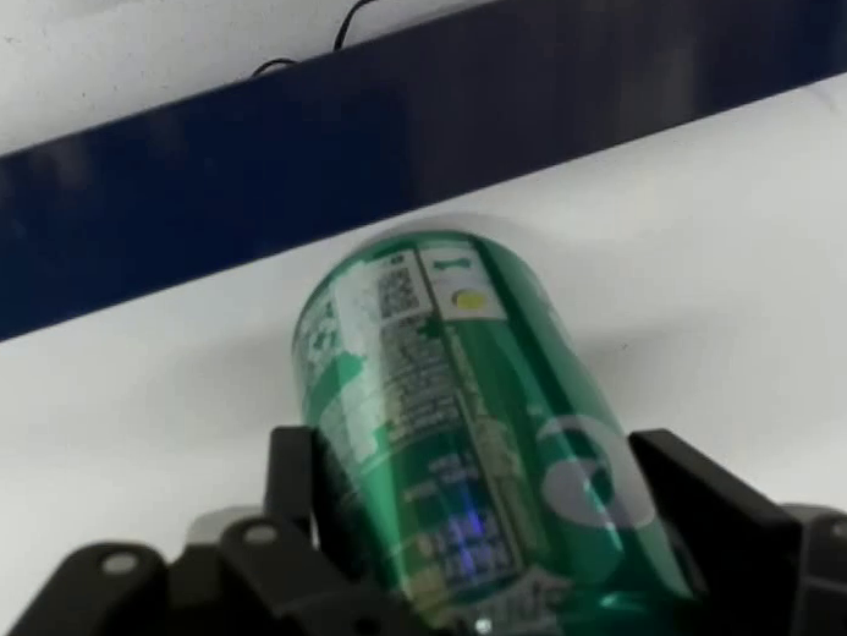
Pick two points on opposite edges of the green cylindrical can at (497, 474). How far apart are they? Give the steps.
Physical size ~ 4.9 cm
Endpoints: (352, 543), (615, 420)
Size in the image = sqrt((615 - 352)**2 + (543 - 420)**2) = 290 px
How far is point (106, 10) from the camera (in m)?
0.785
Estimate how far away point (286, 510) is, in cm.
13.5
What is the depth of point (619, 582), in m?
0.120
